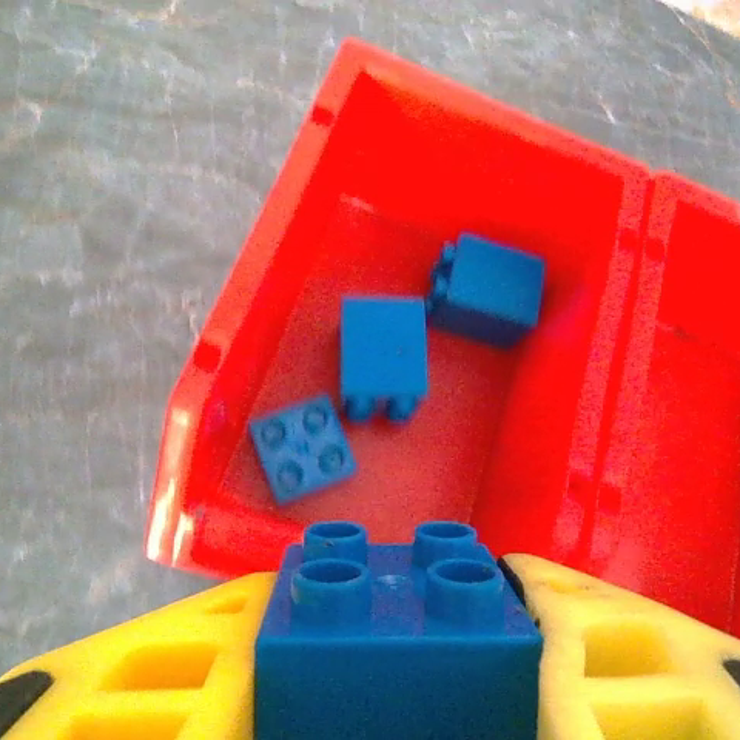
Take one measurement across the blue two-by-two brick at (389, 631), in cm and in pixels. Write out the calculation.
Real span ≈ 3.1 cm
Edges: (259, 631), (538, 631)
Span in pixels = 538 - 259 = 279 px
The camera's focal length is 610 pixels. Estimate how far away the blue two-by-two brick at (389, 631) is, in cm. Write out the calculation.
Distance = focal length * real span / span in pixels = 610 * 3.1 / 279 = 6.8 cm
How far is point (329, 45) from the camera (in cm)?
30.5
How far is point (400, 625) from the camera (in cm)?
6.9
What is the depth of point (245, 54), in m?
0.293
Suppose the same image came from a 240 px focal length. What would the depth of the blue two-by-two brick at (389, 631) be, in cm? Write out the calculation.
Distance = focal length * real span / span in pixels = 240 * 3.1 / 279 = 2.7 cm
